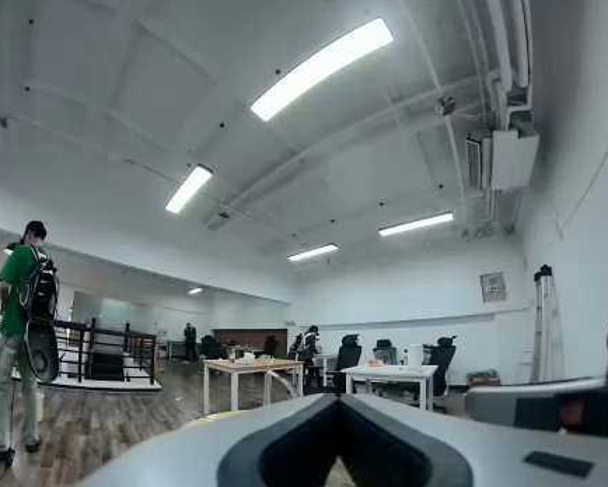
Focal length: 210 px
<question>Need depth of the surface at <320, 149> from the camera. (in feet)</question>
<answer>9.8 ft</answer>
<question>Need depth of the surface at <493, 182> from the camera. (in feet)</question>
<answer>6.9 ft</answer>
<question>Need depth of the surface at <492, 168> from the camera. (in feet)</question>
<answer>6.4 ft</answer>
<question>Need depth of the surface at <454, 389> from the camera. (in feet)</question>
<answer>9.1 ft</answer>
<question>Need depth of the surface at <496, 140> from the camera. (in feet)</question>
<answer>5.4 ft</answer>
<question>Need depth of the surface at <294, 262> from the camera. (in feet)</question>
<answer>20.1 ft</answer>
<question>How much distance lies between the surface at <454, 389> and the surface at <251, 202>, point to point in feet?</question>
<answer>17.6 ft</answer>
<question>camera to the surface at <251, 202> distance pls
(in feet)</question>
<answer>13.2 ft</answer>
